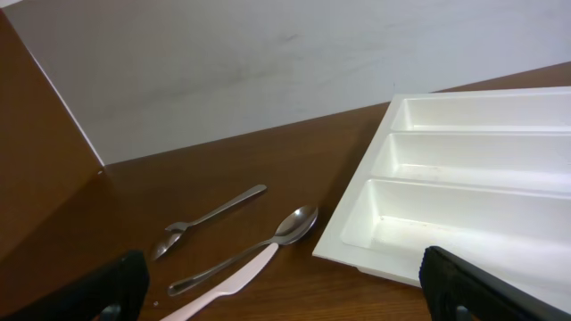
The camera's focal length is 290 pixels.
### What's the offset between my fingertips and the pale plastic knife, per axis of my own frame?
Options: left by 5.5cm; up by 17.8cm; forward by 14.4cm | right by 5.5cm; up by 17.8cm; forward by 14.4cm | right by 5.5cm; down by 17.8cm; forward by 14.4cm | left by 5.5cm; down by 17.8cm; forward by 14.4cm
left by 5.5cm; down by 17.8cm; forward by 14.4cm

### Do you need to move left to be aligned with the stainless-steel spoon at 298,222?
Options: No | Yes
No

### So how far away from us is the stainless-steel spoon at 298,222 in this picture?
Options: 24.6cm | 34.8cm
34.8cm

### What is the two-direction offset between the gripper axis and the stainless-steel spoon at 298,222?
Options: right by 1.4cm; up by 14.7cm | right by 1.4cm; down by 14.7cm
right by 1.4cm; down by 14.7cm

